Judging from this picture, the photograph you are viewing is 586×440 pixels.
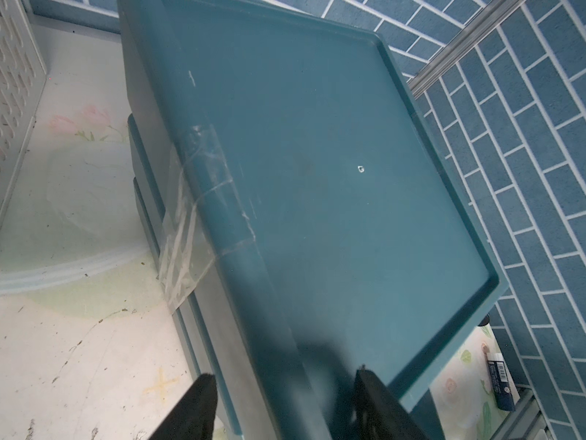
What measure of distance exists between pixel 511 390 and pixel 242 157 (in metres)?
0.753

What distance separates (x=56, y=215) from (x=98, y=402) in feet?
0.572

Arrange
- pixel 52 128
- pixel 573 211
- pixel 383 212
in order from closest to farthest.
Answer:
pixel 383 212 → pixel 52 128 → pixel 573 211

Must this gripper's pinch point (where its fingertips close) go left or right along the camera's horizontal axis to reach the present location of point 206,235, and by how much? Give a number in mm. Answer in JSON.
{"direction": "left", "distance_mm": 27}

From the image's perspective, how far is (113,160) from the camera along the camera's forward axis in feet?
0.943

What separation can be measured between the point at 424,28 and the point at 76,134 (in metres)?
0.646

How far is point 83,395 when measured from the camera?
209 mm

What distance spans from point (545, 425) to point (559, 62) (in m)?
0.713

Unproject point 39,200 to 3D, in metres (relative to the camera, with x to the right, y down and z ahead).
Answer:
(-0.255, -0.018, 0.242)

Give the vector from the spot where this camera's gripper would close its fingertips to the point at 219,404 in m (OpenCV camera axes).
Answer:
(-0.037, 0.039, 0.037)

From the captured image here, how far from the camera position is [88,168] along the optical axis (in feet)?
0.896

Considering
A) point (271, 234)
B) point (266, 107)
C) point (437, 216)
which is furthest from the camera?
point (437, 216)

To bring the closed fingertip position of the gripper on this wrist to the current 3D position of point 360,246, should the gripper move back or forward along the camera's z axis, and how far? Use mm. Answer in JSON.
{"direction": "forward", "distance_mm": 31}

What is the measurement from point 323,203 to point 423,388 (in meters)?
0.090

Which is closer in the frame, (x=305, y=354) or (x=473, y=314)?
(x=305, y=354)

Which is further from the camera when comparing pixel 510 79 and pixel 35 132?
pixel 510 79

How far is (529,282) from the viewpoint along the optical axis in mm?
549

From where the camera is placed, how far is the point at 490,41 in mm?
554

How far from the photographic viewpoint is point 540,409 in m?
0.557

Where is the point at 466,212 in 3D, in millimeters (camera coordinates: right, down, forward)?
(129, -4, 189)

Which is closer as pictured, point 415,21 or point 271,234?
point 271,234

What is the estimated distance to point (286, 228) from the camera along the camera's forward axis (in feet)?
0.339

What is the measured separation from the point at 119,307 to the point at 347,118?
268mm

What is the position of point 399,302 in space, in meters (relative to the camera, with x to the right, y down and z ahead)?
(0.053, 0.039, 0.124)

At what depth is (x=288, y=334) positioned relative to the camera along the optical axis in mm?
72

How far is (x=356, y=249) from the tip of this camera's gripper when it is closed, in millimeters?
61

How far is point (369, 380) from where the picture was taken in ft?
0.272
